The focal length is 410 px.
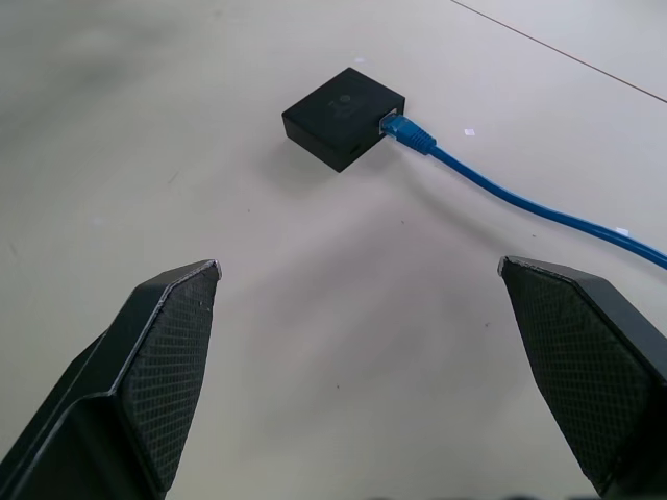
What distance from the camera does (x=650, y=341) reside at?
0.198ft

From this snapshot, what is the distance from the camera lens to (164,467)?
6.6cm

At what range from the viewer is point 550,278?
0.08 metres

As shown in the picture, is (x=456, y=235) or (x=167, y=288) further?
(x=456, y=235)

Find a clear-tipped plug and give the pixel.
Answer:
[401,127]

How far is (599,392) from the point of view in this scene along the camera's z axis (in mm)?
66

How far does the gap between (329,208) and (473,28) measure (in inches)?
6.58

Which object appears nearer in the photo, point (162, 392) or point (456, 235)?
point (162, 392)

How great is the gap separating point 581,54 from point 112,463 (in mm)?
296

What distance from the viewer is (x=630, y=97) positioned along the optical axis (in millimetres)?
217

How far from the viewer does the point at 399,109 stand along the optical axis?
21.6 centimetres

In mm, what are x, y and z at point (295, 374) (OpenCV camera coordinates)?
(-12, 45, 150)

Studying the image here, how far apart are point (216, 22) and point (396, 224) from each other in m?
0.22

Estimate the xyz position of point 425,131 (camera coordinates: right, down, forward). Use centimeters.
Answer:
(4.9, -5.9, 20.5)

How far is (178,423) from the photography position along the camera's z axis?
0.07 metres

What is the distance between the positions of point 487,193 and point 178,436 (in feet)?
0.55

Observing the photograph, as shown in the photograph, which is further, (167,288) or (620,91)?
(620,91)

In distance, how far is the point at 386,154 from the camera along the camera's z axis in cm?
21.4
